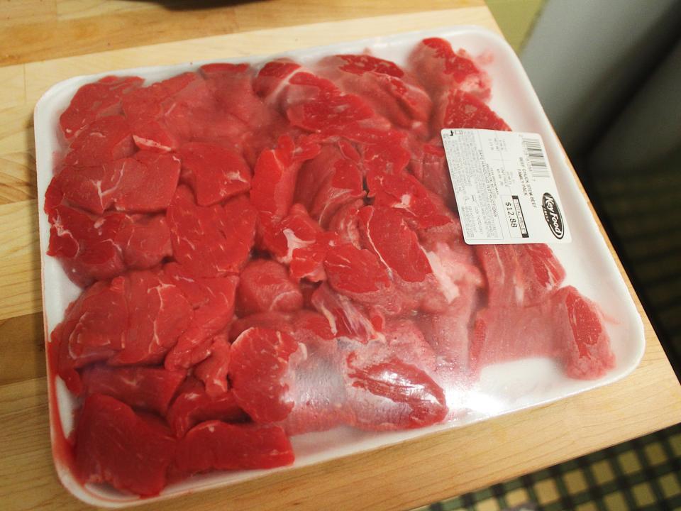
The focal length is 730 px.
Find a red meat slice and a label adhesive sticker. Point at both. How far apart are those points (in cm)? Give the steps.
Red meat slice: pixel (545, 334), depth ≈ 39.5 cm
Label adhesive sticker: pixel (504, 188), depth ≈ 41.6 cm
Gap in the image plane ≈ 8.3 cm
Depth gap = 41.6 − 39.5 = 2.1 cm
Straight-line distance = √(gap in the image plane² + depth gap²) = √(8.3² + 2.1²) = 8.6 cm
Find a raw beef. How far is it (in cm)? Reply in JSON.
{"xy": [282, 263], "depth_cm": 38.5}
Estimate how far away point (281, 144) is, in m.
0.411
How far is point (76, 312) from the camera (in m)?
0.368
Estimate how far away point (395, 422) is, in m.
0.367
